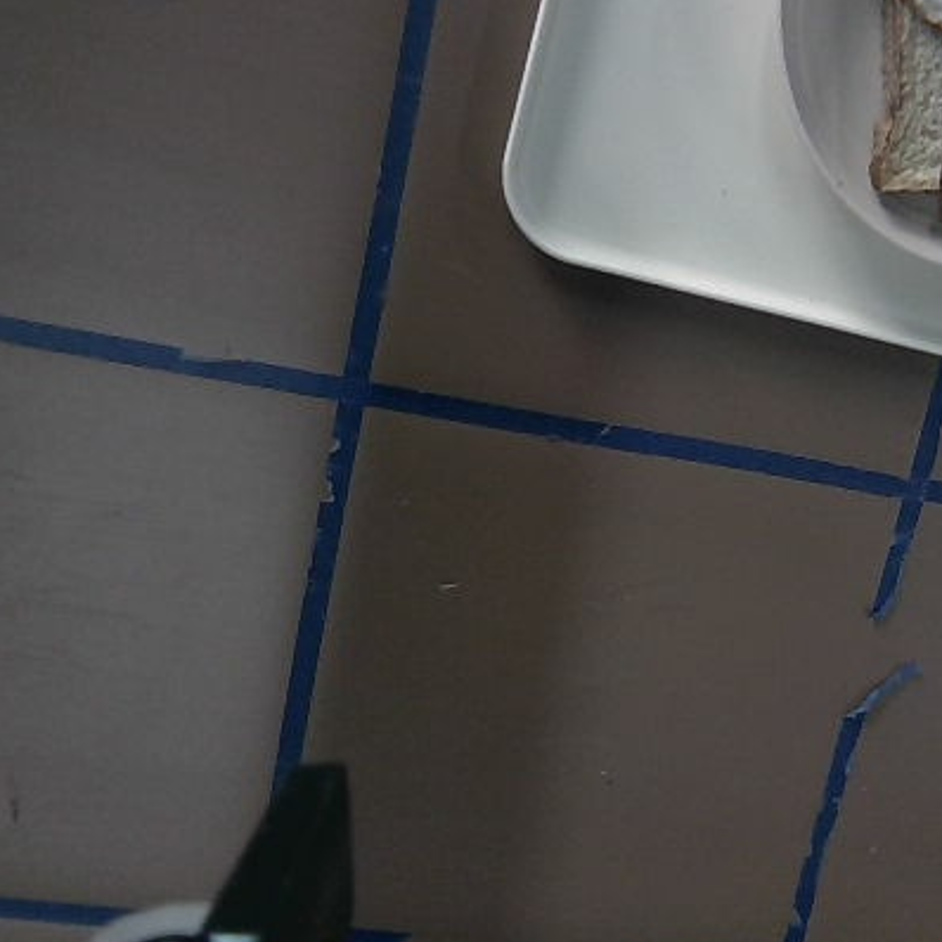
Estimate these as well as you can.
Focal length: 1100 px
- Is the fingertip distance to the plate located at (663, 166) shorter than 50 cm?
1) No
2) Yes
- 2)
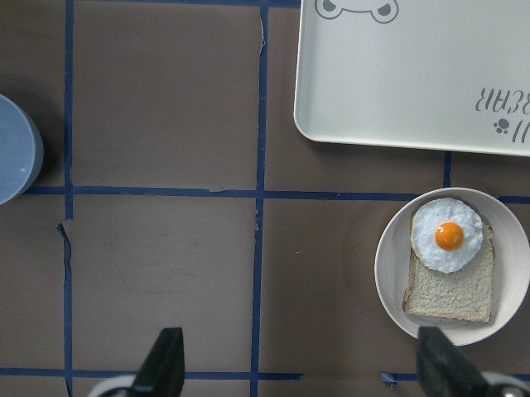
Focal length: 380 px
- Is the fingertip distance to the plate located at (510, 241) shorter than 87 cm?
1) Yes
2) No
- 1)
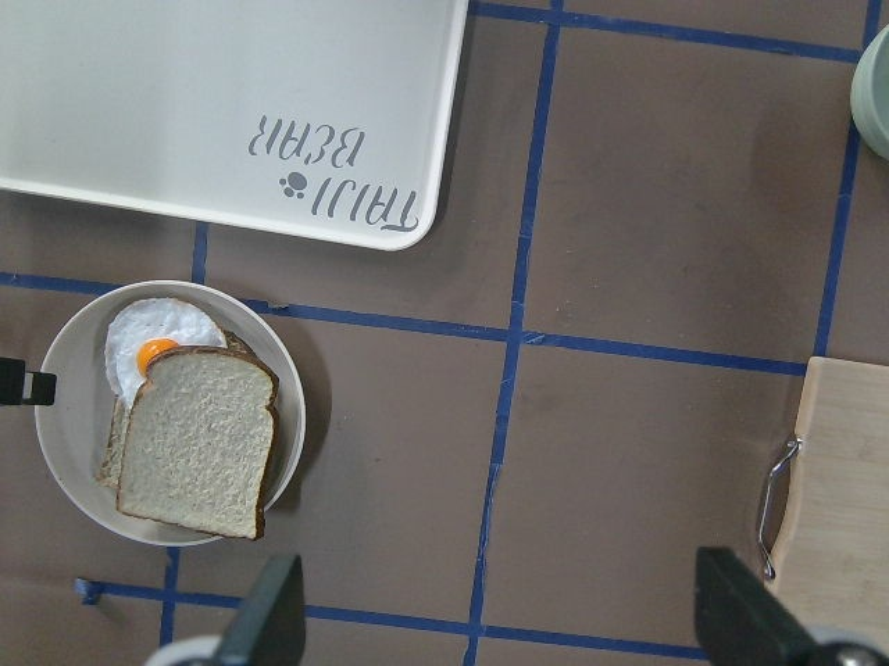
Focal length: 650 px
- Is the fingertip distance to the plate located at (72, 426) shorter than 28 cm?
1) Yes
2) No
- 2)
